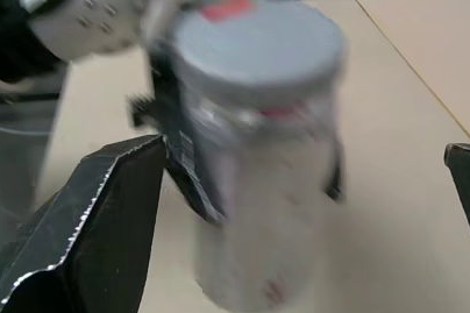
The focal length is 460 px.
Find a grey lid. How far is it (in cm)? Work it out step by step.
Location: (244, 52)
Edge pixels: (173, 53), (343, 53)
Span in pixels = 343 − 173 = 170 px
Physical span ≈ 4.9 cm
Distance from the camera = focal length × physical span / span in pixels = 460 × 4.9 / 170 = 13.3 cm
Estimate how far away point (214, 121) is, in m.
0.127
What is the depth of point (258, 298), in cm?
16.8
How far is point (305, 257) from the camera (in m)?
0.166
